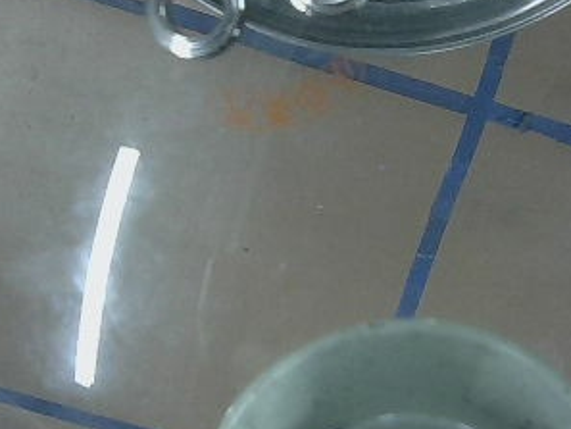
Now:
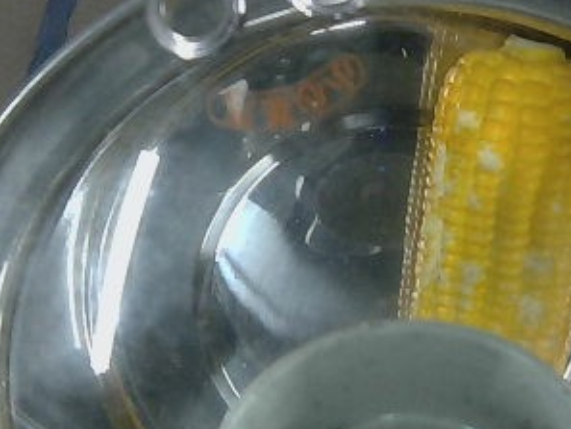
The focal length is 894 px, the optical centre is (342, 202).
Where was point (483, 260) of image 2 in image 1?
out of view
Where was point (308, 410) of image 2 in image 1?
moved
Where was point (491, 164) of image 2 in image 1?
out of view
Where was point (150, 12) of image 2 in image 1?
moved
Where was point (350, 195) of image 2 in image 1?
out of view
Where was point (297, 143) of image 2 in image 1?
out of view
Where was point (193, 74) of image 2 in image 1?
out of view
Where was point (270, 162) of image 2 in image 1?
out of view
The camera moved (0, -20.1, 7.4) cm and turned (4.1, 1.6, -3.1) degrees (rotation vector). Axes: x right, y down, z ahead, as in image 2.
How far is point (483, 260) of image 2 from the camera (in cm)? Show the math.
Same point in image 1: out of view, so can't triangulate
Depth ~ 24.2 cm
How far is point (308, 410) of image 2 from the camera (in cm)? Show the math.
Same point in image 1: it moved, so can't triangulate
Depth ~ 15.3 cm
